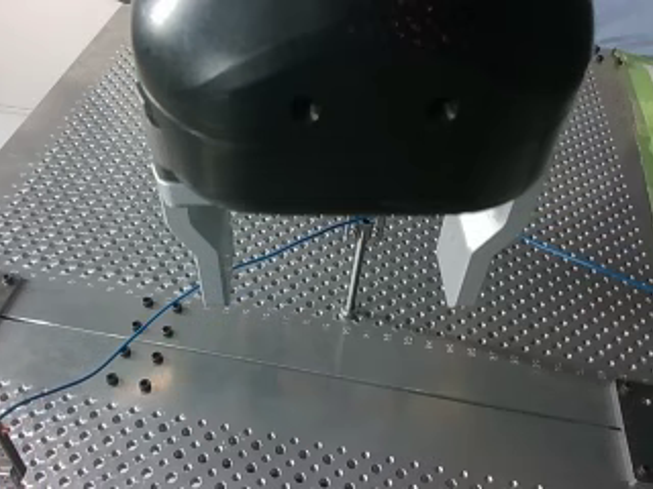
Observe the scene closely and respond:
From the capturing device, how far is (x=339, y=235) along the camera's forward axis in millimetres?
694

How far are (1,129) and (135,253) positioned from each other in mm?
1505

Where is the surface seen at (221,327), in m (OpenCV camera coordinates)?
(-0.101, 0.080, 0.590)

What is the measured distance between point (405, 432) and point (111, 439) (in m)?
0.246

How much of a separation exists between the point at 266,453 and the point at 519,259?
354 millimetres

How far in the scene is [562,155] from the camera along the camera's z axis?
32.72 inches

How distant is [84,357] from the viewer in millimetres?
552

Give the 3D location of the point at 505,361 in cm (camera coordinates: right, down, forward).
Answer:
(16.8, 11.1, 59.1)

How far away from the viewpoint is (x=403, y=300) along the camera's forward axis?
2.078 ft

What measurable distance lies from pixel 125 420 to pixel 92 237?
9.04 inches

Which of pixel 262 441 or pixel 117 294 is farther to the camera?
pixel 117 294

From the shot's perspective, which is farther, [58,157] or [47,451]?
[58,157]

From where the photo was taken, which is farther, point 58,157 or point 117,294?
point 58,157

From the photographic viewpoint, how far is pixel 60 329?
1.873 feet

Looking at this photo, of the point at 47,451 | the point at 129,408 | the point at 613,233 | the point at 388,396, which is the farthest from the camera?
the point at 613,233

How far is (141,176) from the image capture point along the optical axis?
2.411 ft

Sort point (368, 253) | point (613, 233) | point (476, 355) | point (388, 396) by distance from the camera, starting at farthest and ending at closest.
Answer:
point (613, 233) > point (368, 253) > point (476, 355) > point (388, 396)

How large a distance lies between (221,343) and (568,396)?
12.59 inches

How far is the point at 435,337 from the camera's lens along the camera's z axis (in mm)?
604

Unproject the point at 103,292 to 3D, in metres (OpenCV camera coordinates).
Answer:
(-0.222, 0.048, 0.606)

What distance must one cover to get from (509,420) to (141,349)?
1.098 feet

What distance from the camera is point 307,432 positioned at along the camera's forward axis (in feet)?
1.705

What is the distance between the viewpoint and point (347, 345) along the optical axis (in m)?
0.588
